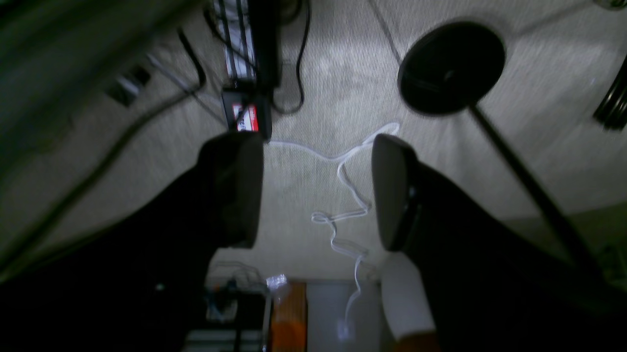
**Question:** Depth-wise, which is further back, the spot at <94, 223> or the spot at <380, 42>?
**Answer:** the spot at <94, 223>

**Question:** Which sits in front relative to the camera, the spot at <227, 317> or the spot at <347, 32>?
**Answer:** the spot at <347, 32>

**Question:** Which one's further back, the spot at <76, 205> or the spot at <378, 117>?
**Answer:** the spot at <76, 205>

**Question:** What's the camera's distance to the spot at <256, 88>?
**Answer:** ~530mm

